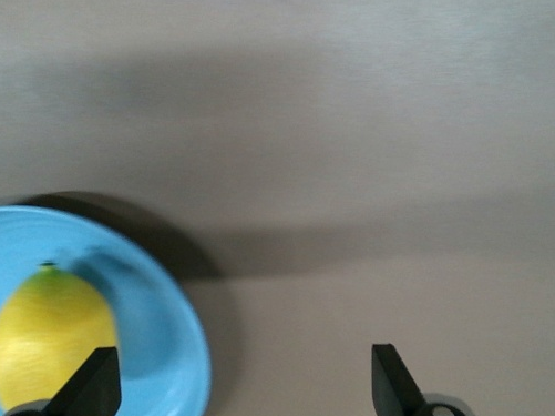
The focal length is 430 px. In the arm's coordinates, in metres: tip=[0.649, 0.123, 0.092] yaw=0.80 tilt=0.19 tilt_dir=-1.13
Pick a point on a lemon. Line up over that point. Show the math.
Lemon: pixel (57, 317)
Going straight down, the gripper lands at: (266, 248)
Gap right in the picture: about -0.103 m
Gap up in the picture: about -0.018 m
Picture right, in the arm's axes = (cos(yaw), sin(yaw)) = (cos(0.80), sin(0.80)) = (0.697, 0.717)
Picture up, in the arm's axes = (-sin(yaw), cos(yaw)) = (-0.717, 0.697)
Move = gap right * picture right + gap up * picture up = -0.103 * (0.697, 0.717) + (-0.018) * (-0.717, 0.697) = (-0.059, -0.086) m
New position = tip + move = (0.649, 0.123) + (-0.059, -0.086) = (0.590, 0.037) m
Length of the move = sqrt((-0.059)^2 + (-0.086)^2) = 0.104 m
Already lined up (within 0.02 m)? 0.104 >= 0.02, so no
